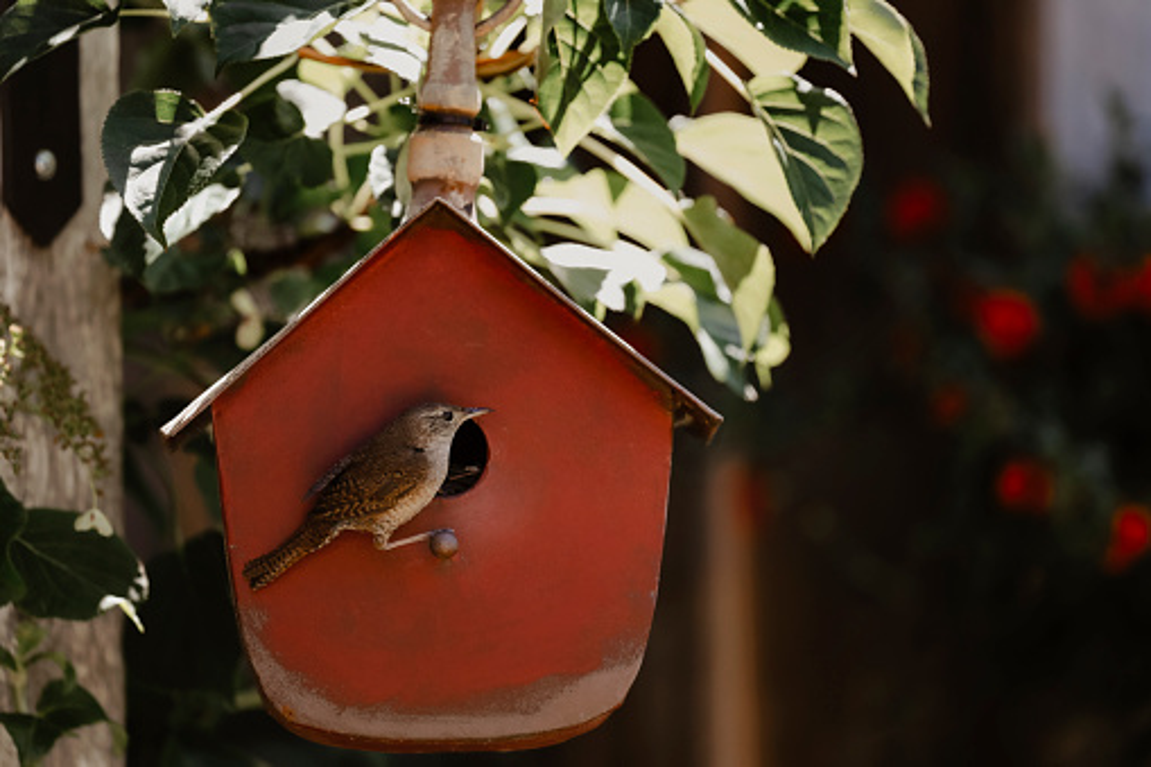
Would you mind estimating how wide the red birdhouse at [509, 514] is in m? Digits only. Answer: 0.215
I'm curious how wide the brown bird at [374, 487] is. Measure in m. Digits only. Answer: 0.042
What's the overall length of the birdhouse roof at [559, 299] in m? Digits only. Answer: 0.224
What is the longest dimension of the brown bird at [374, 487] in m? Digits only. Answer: 0.113
